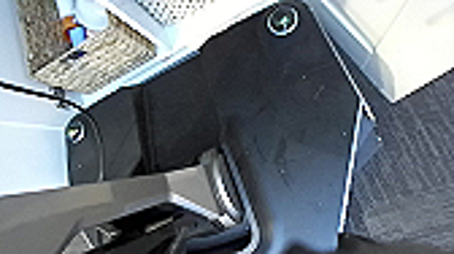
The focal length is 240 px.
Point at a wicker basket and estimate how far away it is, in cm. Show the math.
Pixel: (77, 68)
Opposite edges: (25, 37), (141, 64)
Size in pixels = sqrt((141 - 25)**2 + (64 - 37)**2) = 119 px
Actual size ~ 34.8 cm
Depth = focal length * actual size / size in pixels = 240 * 34.8 / 119 = 70.2 cm
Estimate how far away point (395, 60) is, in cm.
42.7
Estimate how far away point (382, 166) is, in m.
0.596
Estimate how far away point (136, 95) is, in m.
0.561
